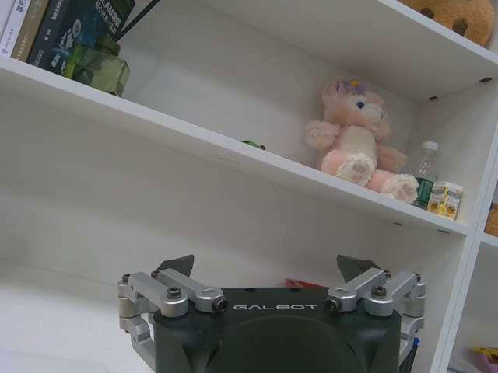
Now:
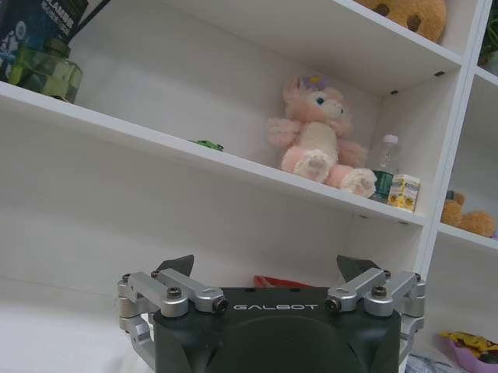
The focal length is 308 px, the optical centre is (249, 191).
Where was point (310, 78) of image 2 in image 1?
[350, 82]
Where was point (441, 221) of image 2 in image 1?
[485, 231]
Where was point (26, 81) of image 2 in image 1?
[78, 77]
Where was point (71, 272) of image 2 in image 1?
[107, 266]
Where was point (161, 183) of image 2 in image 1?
[197, 182]
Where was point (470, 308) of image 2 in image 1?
out of view
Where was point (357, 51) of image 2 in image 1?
[400, 55]
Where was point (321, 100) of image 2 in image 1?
[362, 104]
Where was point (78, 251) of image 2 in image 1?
[115, 246]
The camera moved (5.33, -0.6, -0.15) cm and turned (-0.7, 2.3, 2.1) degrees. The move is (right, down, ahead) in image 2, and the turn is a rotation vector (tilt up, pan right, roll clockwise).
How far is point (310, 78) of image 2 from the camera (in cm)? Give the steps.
In image 1: (350, 82)
Lens distortion: small
Corrected for the turn = (350, 82) rotated by (0.7, -2.3, -2.1) degrees = (333, 76)
Shift in x = 333 - 310 = 23 px
Pixels from centre = 333 - 249 = 84 px
Depth = (focal length · move right - pixels from centre · move ahead) / shift = (308 · 5.33 - 84 · (-0.15)) / 23 = (1641.64 - (-12.6)) / 23 = 1654.24 / 23 = 71.9 cm
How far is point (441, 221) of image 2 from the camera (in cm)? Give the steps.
In image 1: (485, 231)
Lens distortion: small
Corrected for the turn = (485, 231) rotated by (0.7, -2.3, -2.1) degrees = (467, 218)
Shift in x = 467 - 441 = 26 px
Pixels from centre = 467 - 249 = 218 px
Depth = (focal length · move right - pixels from centre · move ahead) / shift = (308 · 5.33 - 218 · (-0.15)) / 26 = (1641.64 - (-32.7)) / 26 = 1674.34 / 26 = 64.4 cm
